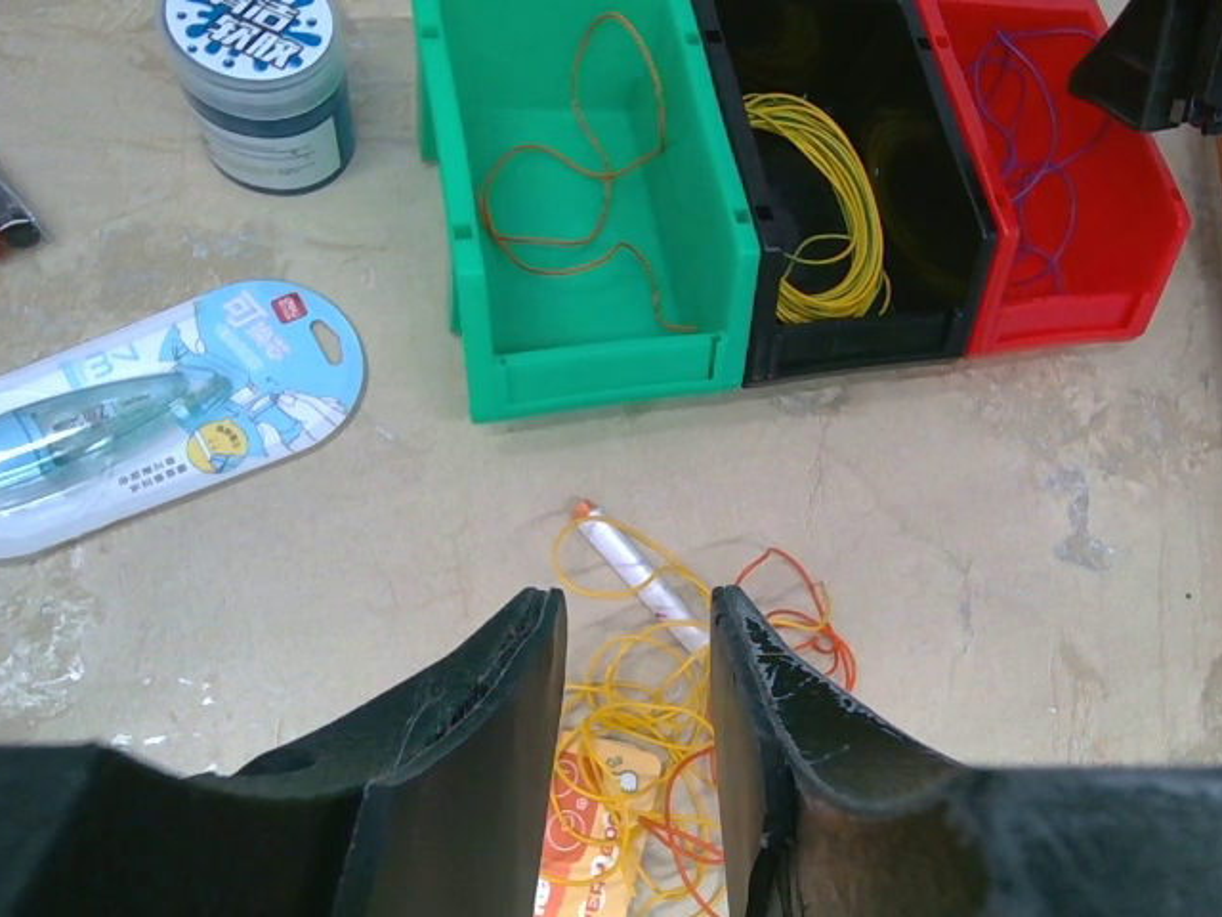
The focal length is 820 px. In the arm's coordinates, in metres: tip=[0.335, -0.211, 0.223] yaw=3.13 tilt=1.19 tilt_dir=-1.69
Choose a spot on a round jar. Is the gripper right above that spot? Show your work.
Round jar: at (258, 48)
Spot straight below the gripper: (522, 693)
Offset right in the picture ≈ -0.124 m
Offset up in the picture ≈ 0.227 m
Picture right, in the arm's axes = (cos(yaw), sin(yaw)) = (cos(3.13), sin(3.13)) = (-1.000, 0.012)
Picture up, in the arm's axes = (-sin(yaw), cos(yaw)) = (-0.012, -1.000)
Move = offset right · picture right + offset up · picture up = -0.124 · (-1.000, 0.012) + 0.227 · (-0.012, -1.000) = (0.121, -0.228) m
New position = tip + move = (0.335, -0.211) + (0.121, -0.228) = (0.456, -0.439) m
Length of the move = √(0.121² + (-0.228)²) = 0.258 m
Lined up (within 0.02 m)? 0.258 ≥ 0.02, so no
